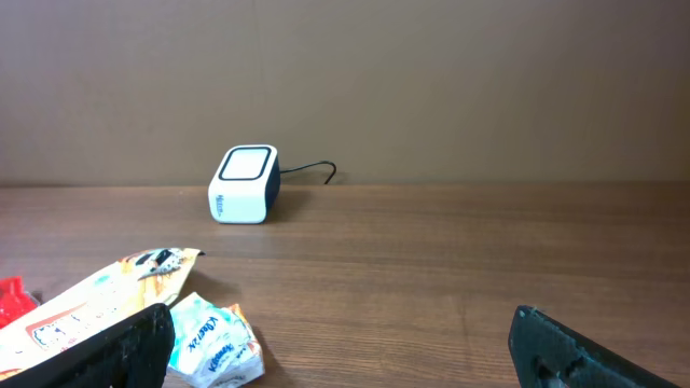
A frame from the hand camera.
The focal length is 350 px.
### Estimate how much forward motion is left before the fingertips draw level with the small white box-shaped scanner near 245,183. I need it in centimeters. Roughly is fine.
40 centimeters

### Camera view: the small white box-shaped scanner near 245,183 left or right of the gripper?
Left

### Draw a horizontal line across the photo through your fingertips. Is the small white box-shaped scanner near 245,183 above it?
Yes

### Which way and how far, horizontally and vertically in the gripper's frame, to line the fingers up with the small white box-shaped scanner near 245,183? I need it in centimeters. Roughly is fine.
Left: 14 centimeters, then down: 13 centimeters

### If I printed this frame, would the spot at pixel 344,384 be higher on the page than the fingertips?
No

